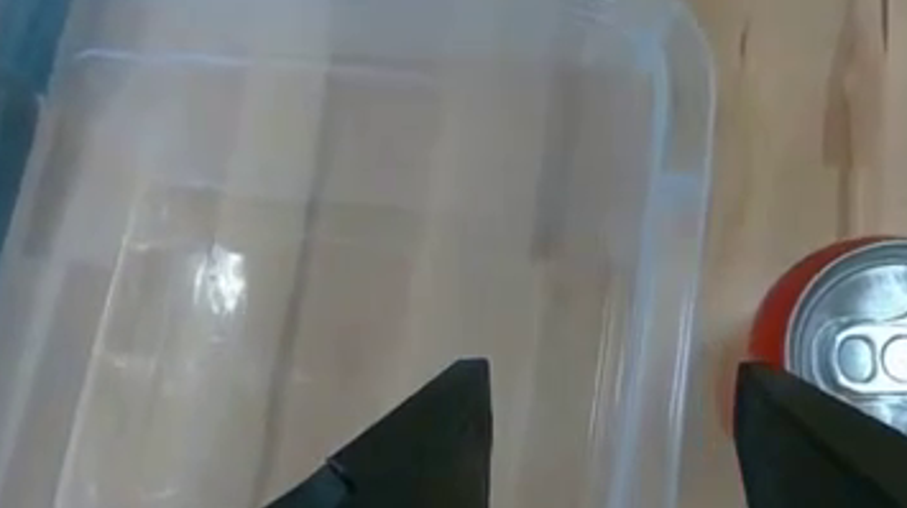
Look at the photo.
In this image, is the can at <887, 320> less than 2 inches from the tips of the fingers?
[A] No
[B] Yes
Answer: [A]
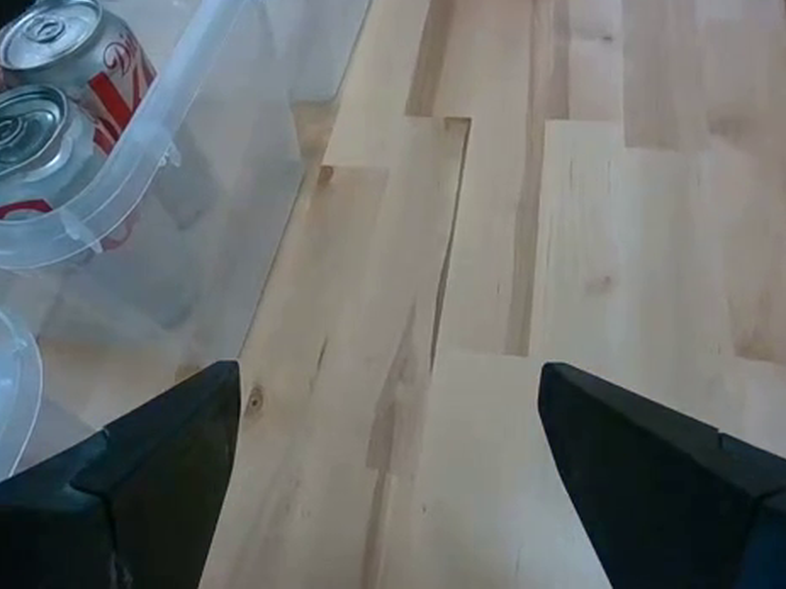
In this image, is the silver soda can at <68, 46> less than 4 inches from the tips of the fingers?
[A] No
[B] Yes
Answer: [A]
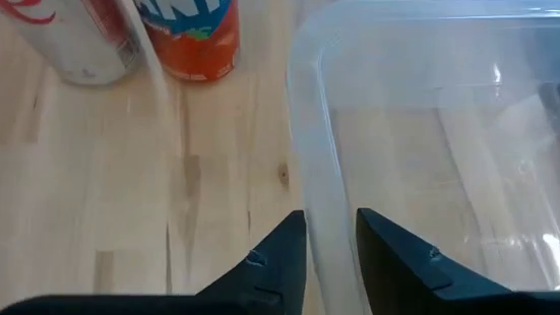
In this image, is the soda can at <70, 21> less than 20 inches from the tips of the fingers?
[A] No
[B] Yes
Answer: [B]
